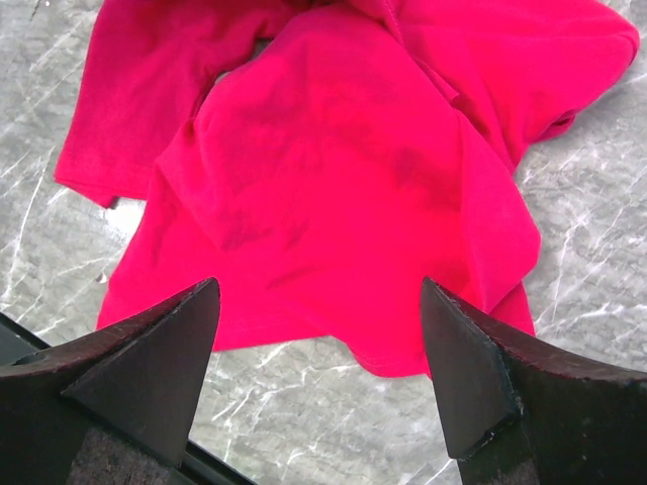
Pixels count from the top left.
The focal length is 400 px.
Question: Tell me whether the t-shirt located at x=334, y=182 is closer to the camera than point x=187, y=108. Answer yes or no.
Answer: Yes

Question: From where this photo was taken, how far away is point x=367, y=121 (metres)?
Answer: Roughly 0.232 m.

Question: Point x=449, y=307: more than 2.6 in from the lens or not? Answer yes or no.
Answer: Yes

